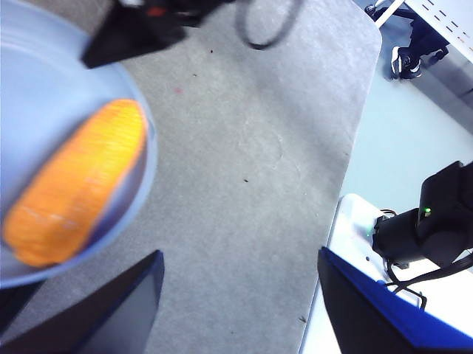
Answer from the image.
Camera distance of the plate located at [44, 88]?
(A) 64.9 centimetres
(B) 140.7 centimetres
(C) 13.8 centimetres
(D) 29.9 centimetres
D

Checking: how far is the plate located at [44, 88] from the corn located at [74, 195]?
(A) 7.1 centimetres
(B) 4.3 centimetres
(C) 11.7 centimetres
C

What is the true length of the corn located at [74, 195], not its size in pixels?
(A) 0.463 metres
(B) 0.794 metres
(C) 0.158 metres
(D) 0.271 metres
C

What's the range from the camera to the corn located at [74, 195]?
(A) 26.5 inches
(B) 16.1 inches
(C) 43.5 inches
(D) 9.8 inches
D

